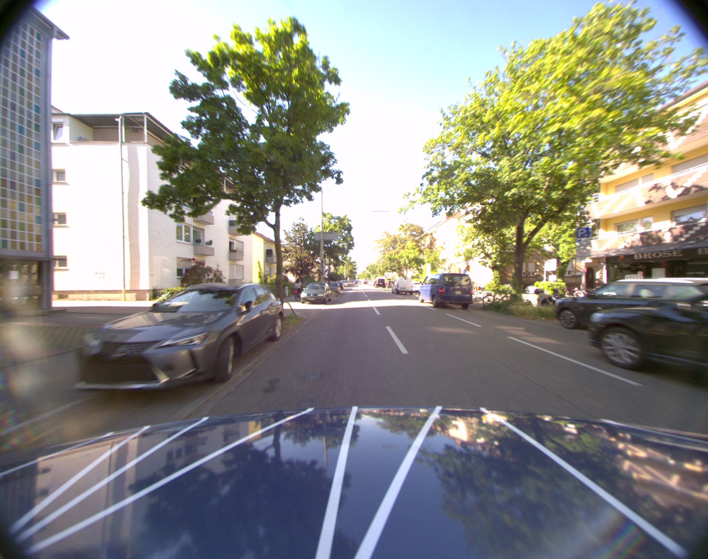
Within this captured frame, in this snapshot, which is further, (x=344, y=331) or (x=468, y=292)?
(x=468, y=292)

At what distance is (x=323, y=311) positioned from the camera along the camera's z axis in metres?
13.5

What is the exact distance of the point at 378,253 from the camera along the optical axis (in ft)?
205

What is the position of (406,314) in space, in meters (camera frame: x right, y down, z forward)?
(2.23, 1.43, 10.96)

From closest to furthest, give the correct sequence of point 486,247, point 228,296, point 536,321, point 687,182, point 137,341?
point 137,341, point 228,296, point 536,321, point 687,182, point 486,247

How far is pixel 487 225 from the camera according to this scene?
1136 centimetres

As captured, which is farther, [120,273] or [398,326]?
[120,273]

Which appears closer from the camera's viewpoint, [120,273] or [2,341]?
[2,341]

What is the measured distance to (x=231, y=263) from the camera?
27.0m

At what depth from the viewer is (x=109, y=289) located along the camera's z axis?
16167mm

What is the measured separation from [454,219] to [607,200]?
29.2 m

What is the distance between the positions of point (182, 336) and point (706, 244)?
2062 cm

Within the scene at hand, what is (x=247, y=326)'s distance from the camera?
460cm

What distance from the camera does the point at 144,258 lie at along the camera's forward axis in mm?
16117

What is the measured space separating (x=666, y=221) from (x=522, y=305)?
44.4 ft

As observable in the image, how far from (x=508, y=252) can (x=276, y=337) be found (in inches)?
1078

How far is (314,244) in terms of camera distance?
24782 mm

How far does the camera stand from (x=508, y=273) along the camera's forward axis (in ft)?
101

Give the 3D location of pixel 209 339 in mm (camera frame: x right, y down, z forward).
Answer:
(-2074, 815, 3528)

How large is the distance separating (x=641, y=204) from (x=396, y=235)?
42.2 meters

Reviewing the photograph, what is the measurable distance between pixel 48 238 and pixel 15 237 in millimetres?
944

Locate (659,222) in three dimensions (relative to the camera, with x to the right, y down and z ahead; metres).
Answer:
(19.22, -3.78, 15.73)

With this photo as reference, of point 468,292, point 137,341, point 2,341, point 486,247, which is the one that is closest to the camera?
point 137,341
